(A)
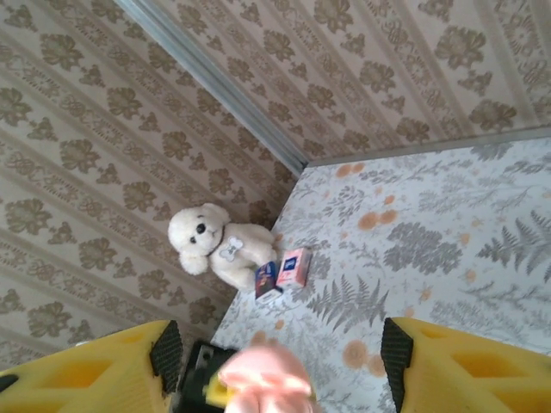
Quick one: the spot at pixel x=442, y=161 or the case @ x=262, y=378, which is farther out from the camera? the spot at pixel x=442, y=161
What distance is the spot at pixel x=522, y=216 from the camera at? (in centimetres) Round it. 44 cm
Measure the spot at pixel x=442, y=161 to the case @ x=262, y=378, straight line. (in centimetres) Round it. 54 cm
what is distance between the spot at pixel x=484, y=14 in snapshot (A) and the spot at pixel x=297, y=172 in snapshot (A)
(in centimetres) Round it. 59 cm
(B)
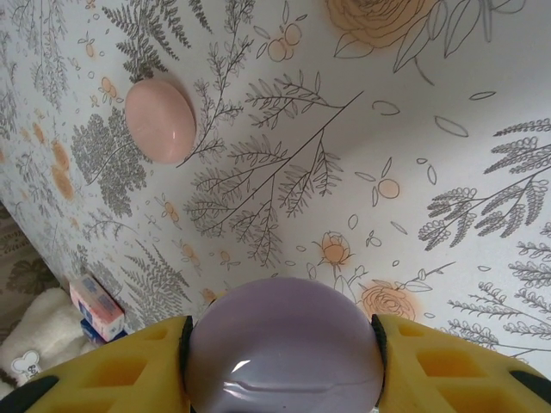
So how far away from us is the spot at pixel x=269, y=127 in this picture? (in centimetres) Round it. 17 cm
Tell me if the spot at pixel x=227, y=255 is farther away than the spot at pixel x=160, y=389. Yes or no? yes
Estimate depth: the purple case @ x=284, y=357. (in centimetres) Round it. 7 cm
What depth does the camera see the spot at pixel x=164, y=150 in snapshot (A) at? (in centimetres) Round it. 74 cm
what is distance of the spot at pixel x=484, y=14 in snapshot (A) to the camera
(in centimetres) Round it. 42 cm
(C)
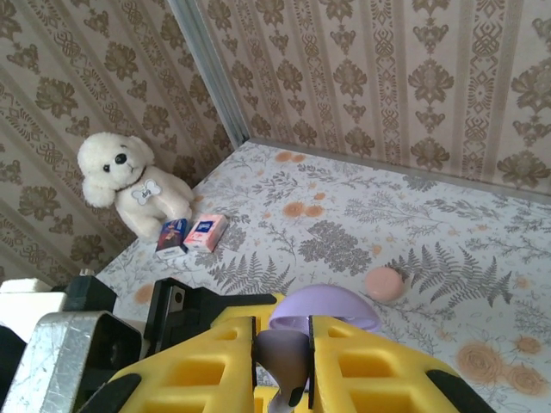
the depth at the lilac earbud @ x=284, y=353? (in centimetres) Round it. 9 cm
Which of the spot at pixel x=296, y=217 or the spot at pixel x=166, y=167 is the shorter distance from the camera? the spot at pixel x=296, y=217
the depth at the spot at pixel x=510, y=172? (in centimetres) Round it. 53 cm
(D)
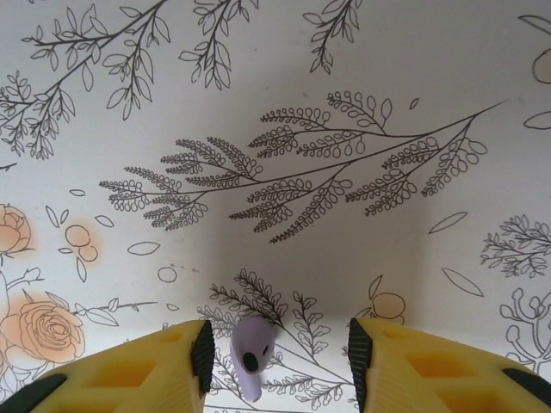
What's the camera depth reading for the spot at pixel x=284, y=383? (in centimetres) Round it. 11 cm
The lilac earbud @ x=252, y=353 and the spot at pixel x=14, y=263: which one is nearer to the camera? the lilac earbud @ x=252, y=353
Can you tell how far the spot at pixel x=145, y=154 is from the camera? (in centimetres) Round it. 10 cm
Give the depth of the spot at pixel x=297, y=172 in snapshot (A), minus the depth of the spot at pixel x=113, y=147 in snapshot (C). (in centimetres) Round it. 34 cm
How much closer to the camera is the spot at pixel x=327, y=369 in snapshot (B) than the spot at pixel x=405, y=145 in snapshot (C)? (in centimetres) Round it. 55 cm
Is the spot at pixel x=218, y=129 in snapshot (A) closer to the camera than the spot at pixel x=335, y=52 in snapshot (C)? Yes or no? no
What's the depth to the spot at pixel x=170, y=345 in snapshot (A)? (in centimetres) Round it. 9 cm
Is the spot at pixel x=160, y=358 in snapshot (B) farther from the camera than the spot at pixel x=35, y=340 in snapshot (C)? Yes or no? no
